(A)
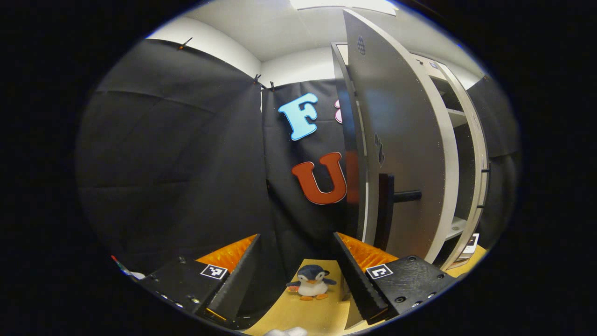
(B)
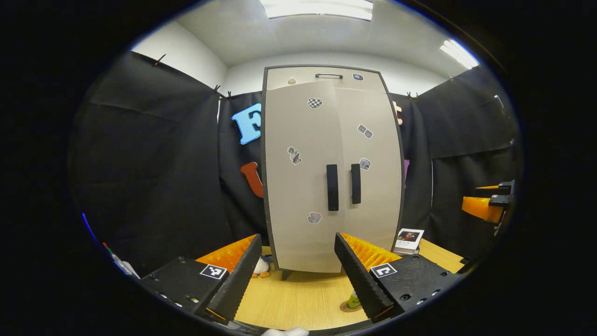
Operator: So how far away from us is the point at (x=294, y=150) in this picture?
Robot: About 45.8 cm.
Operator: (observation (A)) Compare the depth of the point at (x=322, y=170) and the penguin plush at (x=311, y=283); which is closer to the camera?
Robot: The penguin plush at (x=311, y=283).
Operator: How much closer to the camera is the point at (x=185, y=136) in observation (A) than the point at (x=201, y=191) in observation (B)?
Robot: 35.2 cm.
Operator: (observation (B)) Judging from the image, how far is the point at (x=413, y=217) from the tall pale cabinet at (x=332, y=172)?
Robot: About 102.9 cm.
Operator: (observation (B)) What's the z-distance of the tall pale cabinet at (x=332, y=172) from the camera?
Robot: About 43.1 cm.
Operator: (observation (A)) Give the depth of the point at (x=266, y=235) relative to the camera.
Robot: About 87.1 cm.
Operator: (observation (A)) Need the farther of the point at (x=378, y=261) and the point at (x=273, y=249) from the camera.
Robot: The point at (x=273, y=249).
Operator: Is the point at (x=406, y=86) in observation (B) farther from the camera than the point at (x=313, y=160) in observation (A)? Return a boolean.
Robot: True
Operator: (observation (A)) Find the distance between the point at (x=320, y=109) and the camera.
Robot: About 90.6 cm.
